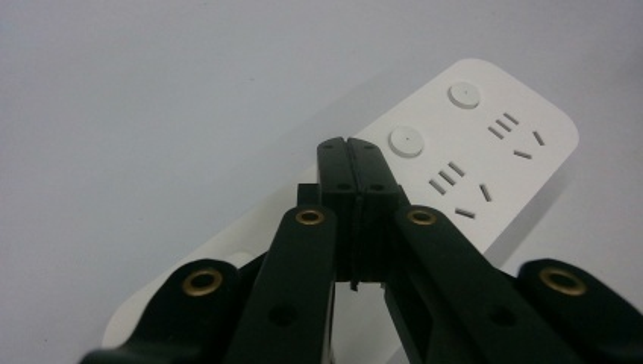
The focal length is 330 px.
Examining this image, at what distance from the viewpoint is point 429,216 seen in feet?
0.257

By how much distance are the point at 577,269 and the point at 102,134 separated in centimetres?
20.0

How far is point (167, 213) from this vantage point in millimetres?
151

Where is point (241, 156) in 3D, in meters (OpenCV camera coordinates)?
(-0.040, -0.012, 0.168)

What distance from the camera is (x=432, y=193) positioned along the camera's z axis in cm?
12.8

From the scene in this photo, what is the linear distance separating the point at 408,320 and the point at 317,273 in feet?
0.086

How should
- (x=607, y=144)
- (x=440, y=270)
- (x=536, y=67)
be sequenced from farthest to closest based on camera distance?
(x=536, y=67) > (x=607, y=144) > (x=440, y=270)

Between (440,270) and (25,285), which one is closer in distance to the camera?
(440,270)

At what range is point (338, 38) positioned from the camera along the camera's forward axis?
0.216m

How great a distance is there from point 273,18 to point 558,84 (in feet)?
0.625

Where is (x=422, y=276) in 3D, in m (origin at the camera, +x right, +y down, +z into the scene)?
(0.020, 0.018, 0.063)

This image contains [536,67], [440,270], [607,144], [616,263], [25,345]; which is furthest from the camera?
[536,67]

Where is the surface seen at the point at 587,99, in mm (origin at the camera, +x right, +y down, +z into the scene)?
(166, -51, 202)

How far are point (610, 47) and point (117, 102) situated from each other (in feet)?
1.058

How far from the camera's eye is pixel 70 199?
0.152 meters

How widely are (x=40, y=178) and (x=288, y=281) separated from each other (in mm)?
163

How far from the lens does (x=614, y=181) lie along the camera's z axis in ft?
0.569

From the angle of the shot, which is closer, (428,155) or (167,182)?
(428,155)

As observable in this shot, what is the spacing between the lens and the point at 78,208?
150 mm

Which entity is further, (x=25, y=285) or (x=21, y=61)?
(x=21, y=61)

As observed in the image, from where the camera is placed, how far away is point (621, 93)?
206 mm

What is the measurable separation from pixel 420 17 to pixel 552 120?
12.6 centimetres

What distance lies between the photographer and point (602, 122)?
0.194 metres
